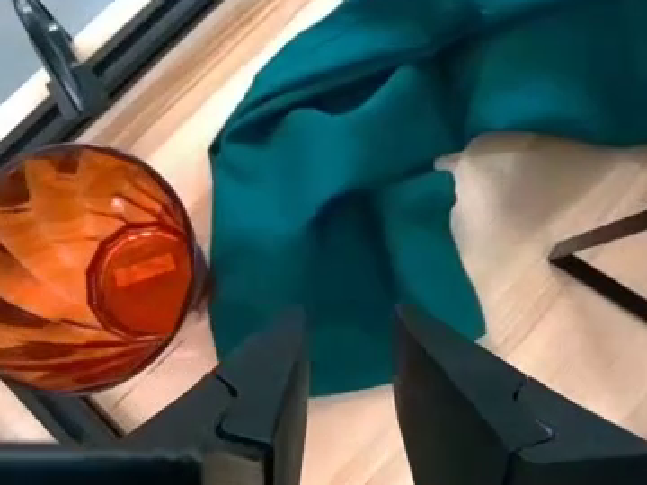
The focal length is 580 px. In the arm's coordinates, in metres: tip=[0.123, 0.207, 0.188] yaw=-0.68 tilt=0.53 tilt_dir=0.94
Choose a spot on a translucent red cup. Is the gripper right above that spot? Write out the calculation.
Translucent red cup: pixel (78, 268)
Where the gripper would land: (337, 334)
Gap right in the image ≈ -0.129 m
Gap up in the image ≈ 0.032 m
Image right, in the arm's axes = (cos(yaw), sin(yaw)) = (cos(-0.68), sin(-0.68)) = (0.778, -0.629)
Image up, in the arm's axes = (-sin(yaw), cos(yaw)) = (0.629, 0.778)
Move = gap right * image right + gap up * image up = -0.129 * (0.778, -0.629) + 0.032 * (0.629, 0.778) = (-0.080, 0.106) m
Target = tip + move = (0.123, 0.207) + (-0.080, 0.106) = (0.043, 0.313) m
Distance to move = sqrt((-0.080)^2 + 0.106^2) = 0.133 m
Lined up (within 0.02 m)? 0.133 >= 0.02, so no
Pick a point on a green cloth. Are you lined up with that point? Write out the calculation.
Green cloth: pixel (482, 99)
Where the gripper would land: (337, 334)
Gap right in the image ≈ 0.072 m
Gap up in the image ≈ 0.113 m
Image right, in the arm's axes = (cos(yaw), sin(yaw)) = (cos(-0.68), sin(-0.68)) = (0.778, -0.629)
Image up, in the arm's axes = (-sin(yaw), cos(yaw)) = (0.629, 0.778)
Move = gap right * image right + gap up * image up = 0.072 * (0.778, -0.629) + 0.113 * (0.629, 0.778) = (0.127, 0.043) m
Target = tip + move = (0.123, 0.207) + (0.127, 0.043) = (0.250, 0.250) m
Distance to move = sqrt(0.127^2 + 0.043^2) = 0.134 m
Lined up (within 0.02 m)? 0.134 >= 0.02, so no
